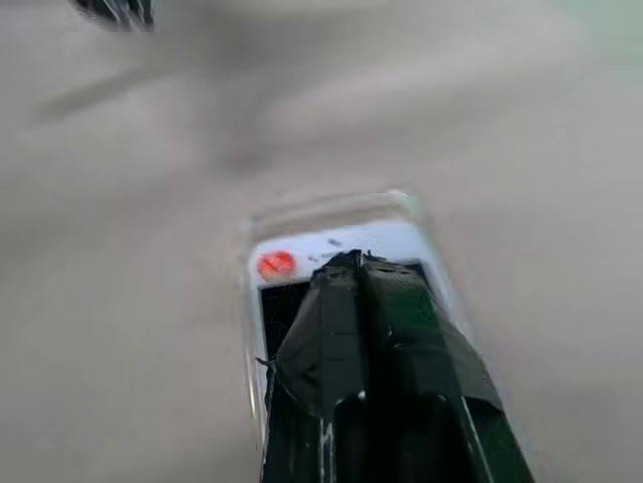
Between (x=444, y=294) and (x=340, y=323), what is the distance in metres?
0.057

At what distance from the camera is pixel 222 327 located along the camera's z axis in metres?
0.109

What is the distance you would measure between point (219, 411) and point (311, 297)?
0.043 m

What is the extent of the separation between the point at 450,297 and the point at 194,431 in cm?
7.5

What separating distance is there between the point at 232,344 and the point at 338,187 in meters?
0.059

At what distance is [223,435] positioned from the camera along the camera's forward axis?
9.4 centimetres

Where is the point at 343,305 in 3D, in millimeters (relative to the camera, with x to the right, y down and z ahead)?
(5, 11, 70)

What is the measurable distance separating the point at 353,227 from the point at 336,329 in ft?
0.212

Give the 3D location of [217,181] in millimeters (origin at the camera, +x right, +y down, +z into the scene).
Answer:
(-33, -20, 133)

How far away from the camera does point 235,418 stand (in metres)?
0.096

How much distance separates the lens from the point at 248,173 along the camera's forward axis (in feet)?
0.442

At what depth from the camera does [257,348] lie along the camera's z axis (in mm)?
108

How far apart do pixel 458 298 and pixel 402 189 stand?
3.9 centimetres

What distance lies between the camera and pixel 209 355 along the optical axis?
0.105 metres

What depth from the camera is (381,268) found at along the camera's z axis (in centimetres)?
8.5

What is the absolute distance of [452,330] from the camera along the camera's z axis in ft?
0.217

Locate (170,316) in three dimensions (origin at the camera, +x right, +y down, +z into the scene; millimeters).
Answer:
(-41, 21, 111)

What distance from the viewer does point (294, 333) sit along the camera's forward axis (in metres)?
0.069
